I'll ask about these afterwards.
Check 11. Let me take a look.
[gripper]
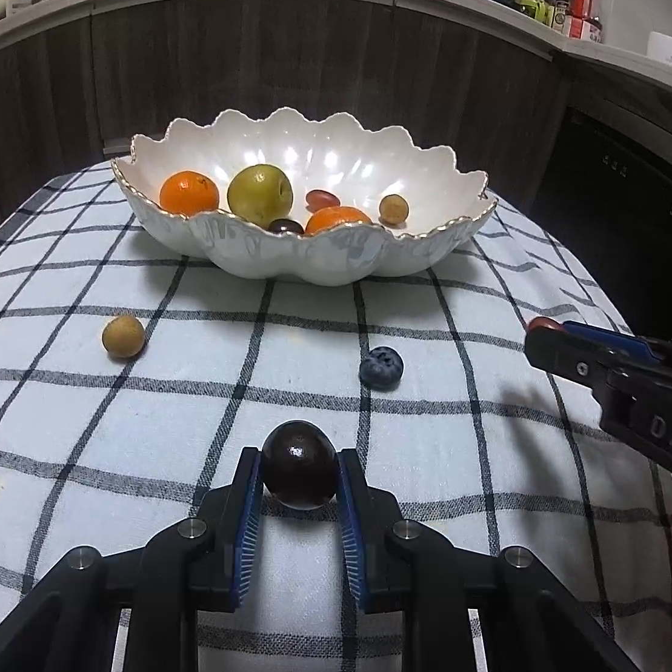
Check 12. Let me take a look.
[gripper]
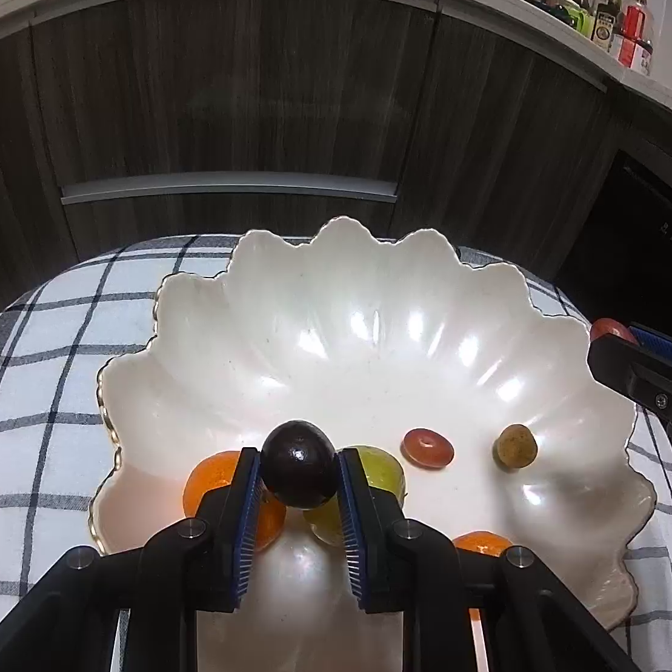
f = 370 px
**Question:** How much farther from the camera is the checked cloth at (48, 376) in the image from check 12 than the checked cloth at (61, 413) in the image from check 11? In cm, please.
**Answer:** 5.6 centimetres

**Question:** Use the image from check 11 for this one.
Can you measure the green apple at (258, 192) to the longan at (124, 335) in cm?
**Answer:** 13.5 centimetres

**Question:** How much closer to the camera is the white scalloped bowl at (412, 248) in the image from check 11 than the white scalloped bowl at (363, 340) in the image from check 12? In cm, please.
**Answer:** 6.3 centimetres

